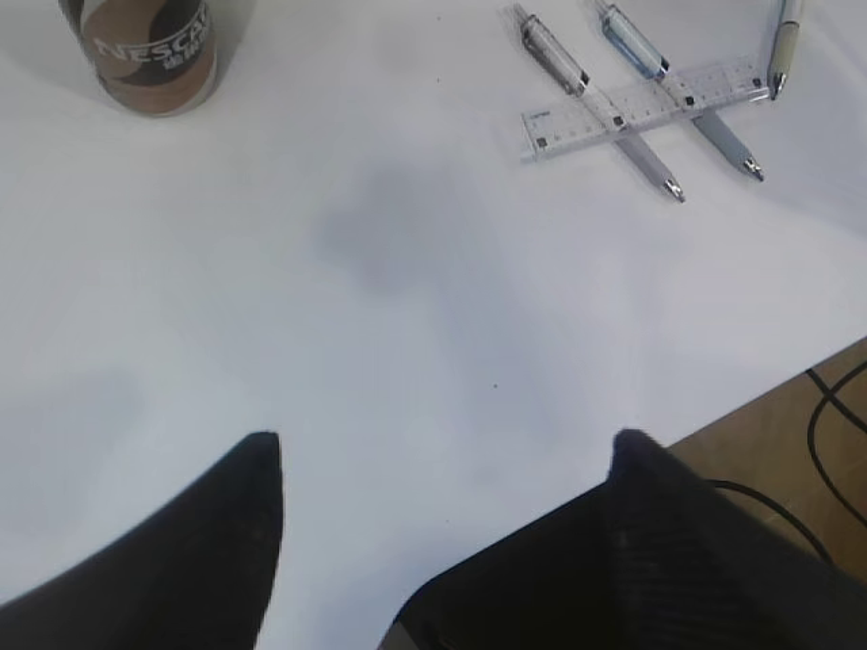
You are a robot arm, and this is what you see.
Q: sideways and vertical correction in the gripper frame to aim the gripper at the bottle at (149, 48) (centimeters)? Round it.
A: 12 to the left and 7 up
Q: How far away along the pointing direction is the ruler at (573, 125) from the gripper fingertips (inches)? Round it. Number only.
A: 12
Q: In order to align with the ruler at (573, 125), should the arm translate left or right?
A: right
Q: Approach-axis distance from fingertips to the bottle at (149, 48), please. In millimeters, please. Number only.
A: 193
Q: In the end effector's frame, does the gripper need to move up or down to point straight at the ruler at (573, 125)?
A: up
